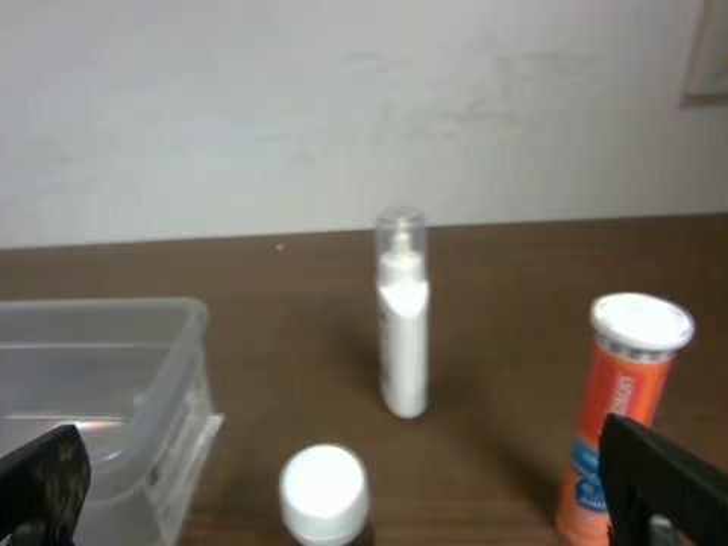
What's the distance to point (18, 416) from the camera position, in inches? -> 14.1 inches
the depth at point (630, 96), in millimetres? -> 576 millimetres
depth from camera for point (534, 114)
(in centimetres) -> 58.4 centimetres
